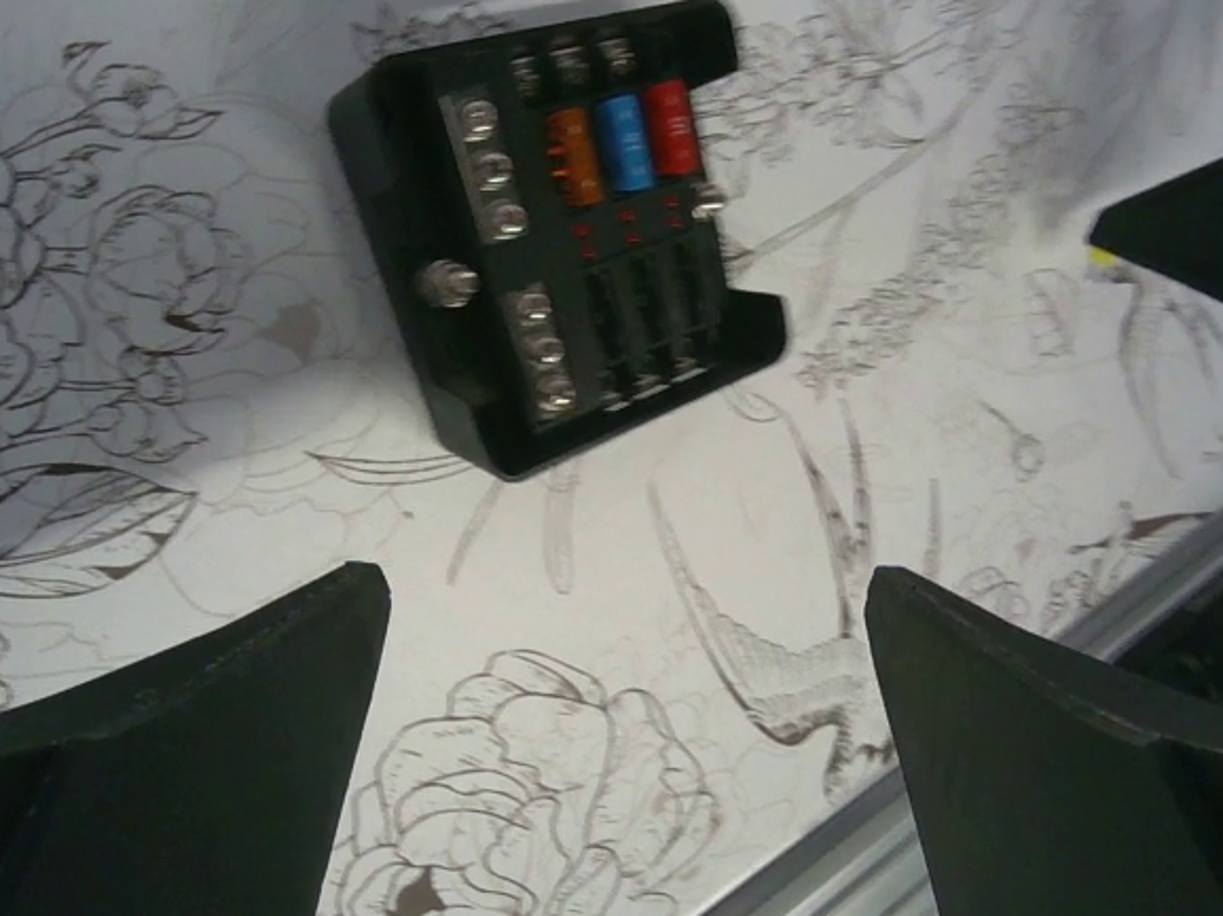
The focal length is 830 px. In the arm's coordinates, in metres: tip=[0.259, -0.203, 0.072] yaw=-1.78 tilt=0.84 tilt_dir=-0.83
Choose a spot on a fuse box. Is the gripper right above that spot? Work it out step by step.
Fuse box: pixel (536, 193)
Going straight down, the gripper lands at: (455, 500)
Offset right in the image ≈ 0.012 m
Offset up in the image ≈ 0.072 m
Image right, in the arm's axes = (cos(yaw), sin(yaw)) = (cos(-1.78), sin(-1.78)) = (-0.208, -0.978)
Image up, in the arm's axes = (-sin(yaw), cos(yaw)) = (0.978, -0.208)
Move = offset right × image right + offset up × image up = 0.012 × (-0.208, -0.978) + 0.072 × (0.978, -0.208) = (0.068, -0.027) m
Target = tip + move = (0.259, -0.203) + (0.068, -0.027) = (0.327, -0.230) m
Distance to move = √(0.068² + (-0.027)²) = 0.073 m
Lined up (within 0.02 m)? 0.073 ≥ 0.02, so no
